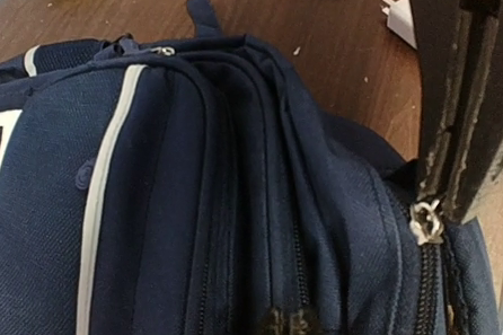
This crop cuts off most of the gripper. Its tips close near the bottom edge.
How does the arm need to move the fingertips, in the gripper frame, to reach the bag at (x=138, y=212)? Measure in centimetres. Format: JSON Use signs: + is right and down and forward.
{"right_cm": -5.8, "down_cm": 0.0, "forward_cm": 4.8}

